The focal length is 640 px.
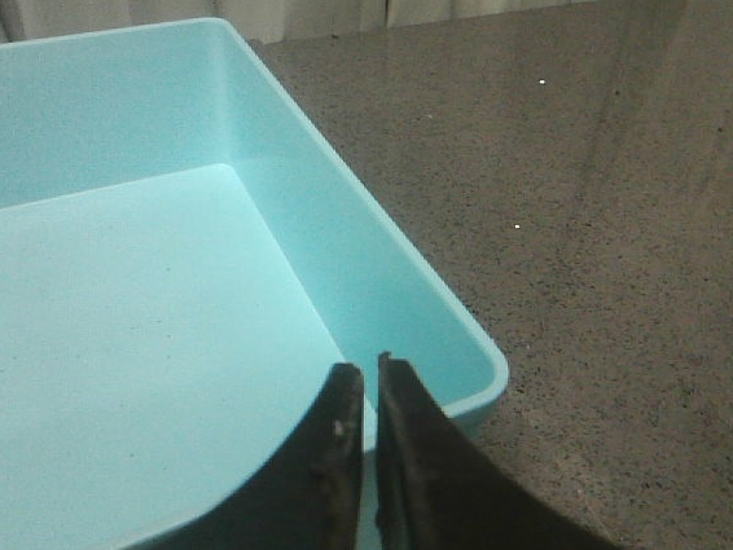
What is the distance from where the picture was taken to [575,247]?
409mm

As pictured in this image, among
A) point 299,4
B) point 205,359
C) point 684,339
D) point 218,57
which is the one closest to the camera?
point 205,359

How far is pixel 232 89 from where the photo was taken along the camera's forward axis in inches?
15.27

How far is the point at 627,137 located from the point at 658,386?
0.26 m

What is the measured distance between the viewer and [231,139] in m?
0.42

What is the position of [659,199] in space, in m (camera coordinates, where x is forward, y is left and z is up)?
(0.455, -0.208, 0.053)

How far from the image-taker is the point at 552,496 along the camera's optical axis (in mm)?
281

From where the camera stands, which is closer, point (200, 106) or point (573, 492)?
point (573, 492)

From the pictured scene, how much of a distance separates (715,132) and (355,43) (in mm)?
334

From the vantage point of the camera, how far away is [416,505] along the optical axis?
67 mm

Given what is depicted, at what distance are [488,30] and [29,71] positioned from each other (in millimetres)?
469

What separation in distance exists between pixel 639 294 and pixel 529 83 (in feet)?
0.91

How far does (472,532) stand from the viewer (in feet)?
0.20

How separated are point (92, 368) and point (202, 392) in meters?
0.06

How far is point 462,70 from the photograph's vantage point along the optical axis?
23.43 inches

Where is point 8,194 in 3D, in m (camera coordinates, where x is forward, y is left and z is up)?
(0.389, 0.216, 0.049)

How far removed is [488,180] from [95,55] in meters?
0.27

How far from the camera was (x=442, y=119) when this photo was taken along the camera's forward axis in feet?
1.71

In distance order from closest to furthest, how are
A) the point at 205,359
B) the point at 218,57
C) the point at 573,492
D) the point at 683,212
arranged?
the point at 573,492 < the point at 205,359 < the point at 218,57 < the point at 683,212

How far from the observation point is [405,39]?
0.64m

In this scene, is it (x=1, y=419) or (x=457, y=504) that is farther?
(x=1, y=419)

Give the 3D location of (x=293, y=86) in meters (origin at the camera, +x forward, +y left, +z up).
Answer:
(0.550, 0.063, 0.164)

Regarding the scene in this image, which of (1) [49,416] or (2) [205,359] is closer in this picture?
(1) [49,416]
